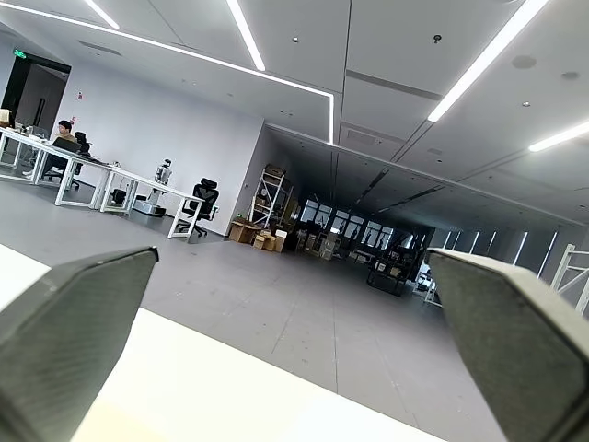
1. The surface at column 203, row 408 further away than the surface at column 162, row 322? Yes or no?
no
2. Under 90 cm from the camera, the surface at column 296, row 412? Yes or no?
yes
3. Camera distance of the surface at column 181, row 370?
Maybe 38.0 cm.
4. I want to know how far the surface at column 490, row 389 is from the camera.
6.5 cm or so.
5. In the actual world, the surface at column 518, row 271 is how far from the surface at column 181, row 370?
They're about 41.6 cm apart.
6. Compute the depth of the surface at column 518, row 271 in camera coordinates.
I'd estimate 6.1 cm.
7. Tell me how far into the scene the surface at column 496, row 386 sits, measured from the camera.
The camera is 6.3 cm from the surface at column 496, row 386.
